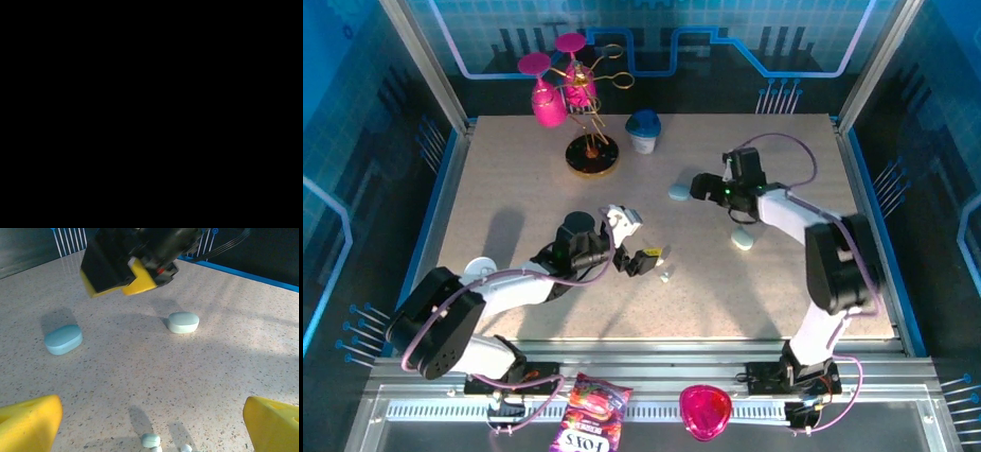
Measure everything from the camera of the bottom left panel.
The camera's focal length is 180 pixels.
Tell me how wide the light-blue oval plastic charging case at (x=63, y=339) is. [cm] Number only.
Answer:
5.7
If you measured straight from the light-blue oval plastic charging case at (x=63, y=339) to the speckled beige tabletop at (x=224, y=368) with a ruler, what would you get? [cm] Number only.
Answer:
25.8
